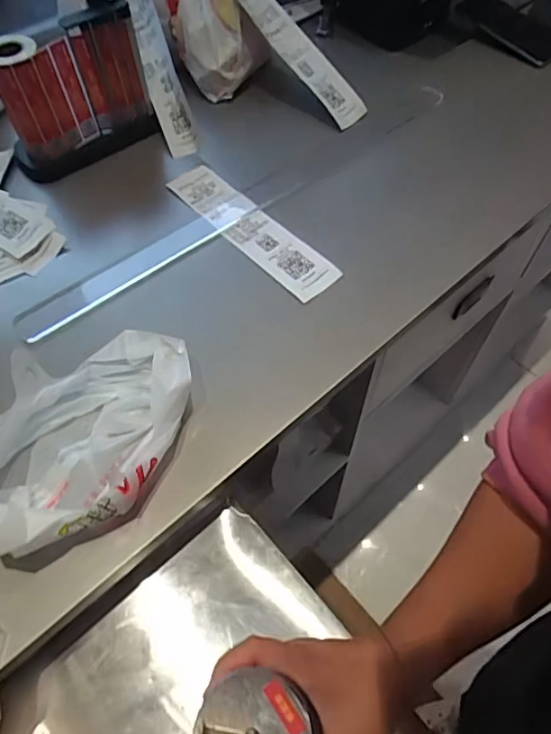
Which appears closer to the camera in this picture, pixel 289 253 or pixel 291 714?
pixel 291 714

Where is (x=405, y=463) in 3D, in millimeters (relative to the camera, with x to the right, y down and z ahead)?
(335, 246, 1355)

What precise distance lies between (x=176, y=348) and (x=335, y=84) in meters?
0.43

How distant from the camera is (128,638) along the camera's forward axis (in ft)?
1.39

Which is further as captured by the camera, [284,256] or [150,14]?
[150,14]

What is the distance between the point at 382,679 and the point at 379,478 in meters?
0.99

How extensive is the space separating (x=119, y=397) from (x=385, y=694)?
0.29 meters

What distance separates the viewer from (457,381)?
1219 mm

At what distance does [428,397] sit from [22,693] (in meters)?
1.00

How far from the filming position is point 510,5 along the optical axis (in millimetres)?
767

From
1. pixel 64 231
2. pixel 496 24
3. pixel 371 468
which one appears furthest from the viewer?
pixel 371 468

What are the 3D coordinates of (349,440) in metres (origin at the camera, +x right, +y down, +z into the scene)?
(0.111, 0.110, 0.787)

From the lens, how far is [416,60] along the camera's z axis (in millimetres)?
708

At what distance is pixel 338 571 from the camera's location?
3.801ft

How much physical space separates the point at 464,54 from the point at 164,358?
2.082 feet

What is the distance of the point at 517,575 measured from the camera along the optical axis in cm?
34.1

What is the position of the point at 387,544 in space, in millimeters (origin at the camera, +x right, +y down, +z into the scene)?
(252, 397, 1189)

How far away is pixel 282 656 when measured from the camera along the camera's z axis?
0.34 metres

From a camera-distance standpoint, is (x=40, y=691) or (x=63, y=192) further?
(x=63, y=192)

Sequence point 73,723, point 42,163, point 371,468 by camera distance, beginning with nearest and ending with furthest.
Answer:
point 73,723, point 42,163, point 371,468

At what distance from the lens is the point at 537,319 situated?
56.75 inches

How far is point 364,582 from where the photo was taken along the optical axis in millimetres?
1143

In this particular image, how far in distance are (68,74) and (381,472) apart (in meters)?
1.07
